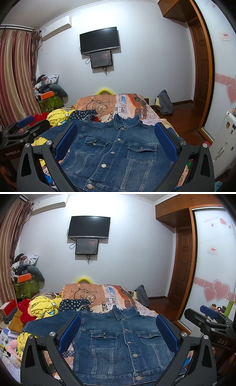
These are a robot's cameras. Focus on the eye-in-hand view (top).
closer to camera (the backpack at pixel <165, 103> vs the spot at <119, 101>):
The spot at <119, 101>
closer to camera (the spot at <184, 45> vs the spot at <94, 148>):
The spot at <94, 148>
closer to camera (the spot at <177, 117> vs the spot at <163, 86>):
The spot at <177, 117>
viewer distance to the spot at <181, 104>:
5.7 ft
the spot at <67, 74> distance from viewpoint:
5.7 ft
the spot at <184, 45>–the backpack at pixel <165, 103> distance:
4.8 ft
